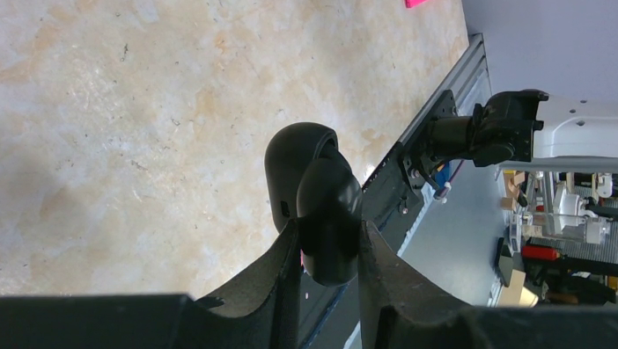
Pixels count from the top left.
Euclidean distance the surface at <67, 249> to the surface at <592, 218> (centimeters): 113.5
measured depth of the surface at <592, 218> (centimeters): 94.0
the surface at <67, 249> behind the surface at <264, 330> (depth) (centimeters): 15.9
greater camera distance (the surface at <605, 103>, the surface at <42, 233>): surface at <605, 103>
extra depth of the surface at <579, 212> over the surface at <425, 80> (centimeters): 66.6
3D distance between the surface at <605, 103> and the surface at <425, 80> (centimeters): 22.7
